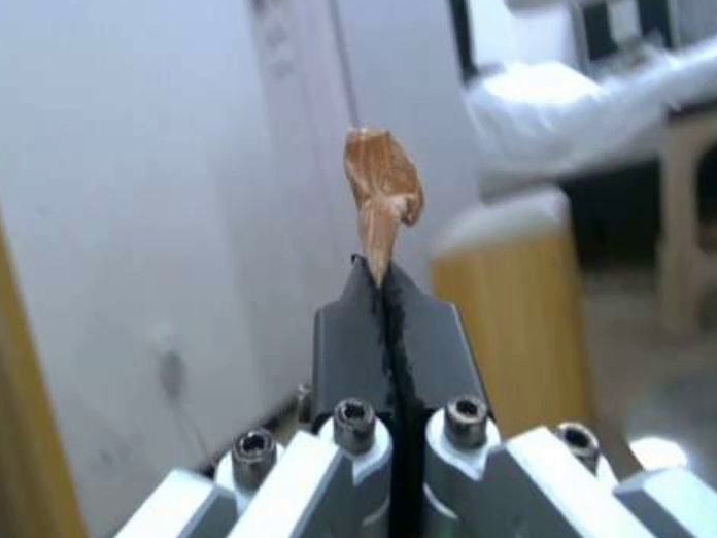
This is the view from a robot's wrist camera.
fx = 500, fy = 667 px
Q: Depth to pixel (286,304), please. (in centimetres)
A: 174.8 centimetres, roughly.
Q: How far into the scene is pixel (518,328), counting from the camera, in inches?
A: The camera is 38.3 inches from pixel (518,328).
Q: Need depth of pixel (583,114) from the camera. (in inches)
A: Around 83.0 inches.
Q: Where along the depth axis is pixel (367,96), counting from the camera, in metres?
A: It's 1.237 metres away.
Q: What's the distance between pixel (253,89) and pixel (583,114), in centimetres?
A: I get 133.7 centimetres.
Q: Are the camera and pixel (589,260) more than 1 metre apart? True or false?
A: true
